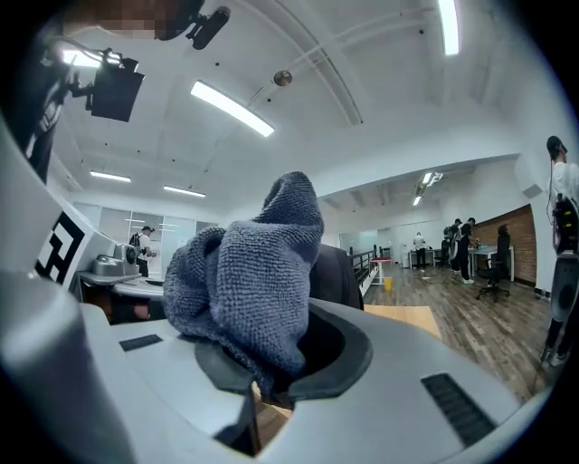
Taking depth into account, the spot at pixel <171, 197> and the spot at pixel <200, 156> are 209.6 centimetres apart.
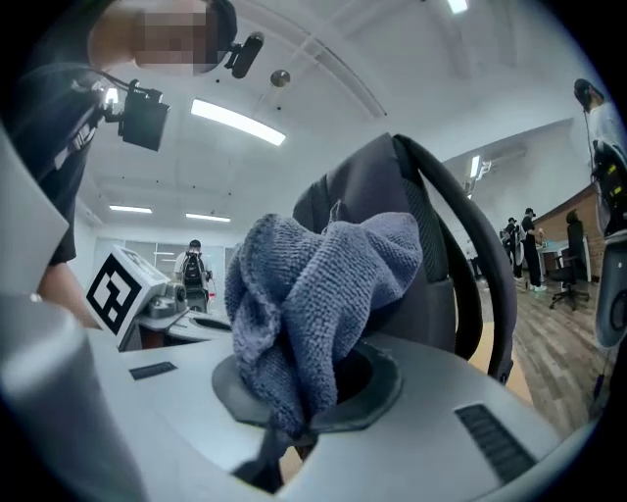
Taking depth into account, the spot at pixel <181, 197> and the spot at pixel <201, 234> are 140.2 centimetres apart.
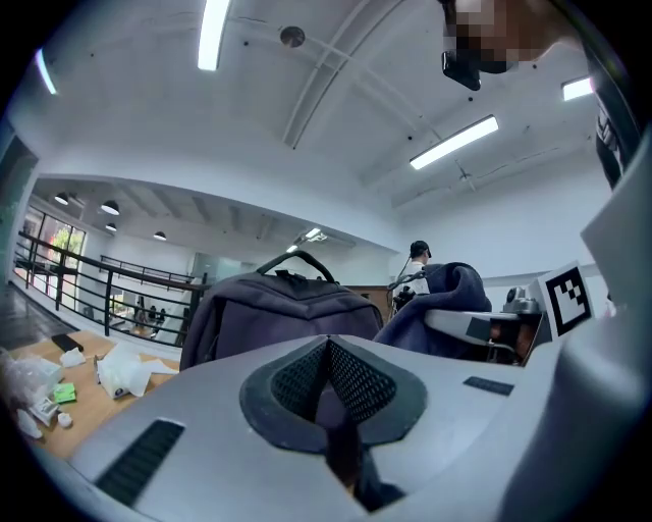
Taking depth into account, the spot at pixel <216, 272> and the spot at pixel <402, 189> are 651.4 centimetres apart.
